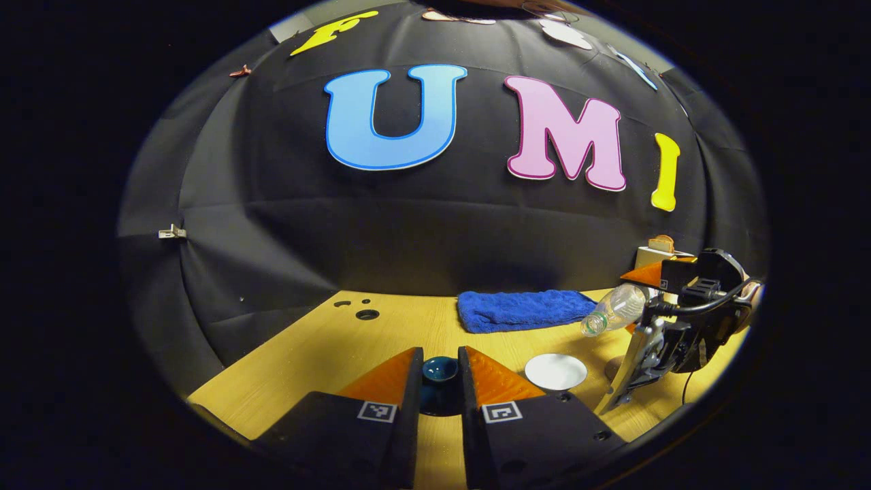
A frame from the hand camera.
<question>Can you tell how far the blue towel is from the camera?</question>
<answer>roughly 0.418 meters</answer>
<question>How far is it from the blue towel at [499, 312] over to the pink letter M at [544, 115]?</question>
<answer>roughly 0.498 meters</answer>
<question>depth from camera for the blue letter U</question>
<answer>roughly 0.377 meters</answer>
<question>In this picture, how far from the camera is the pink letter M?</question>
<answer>roughly 0.360 meters</answer>
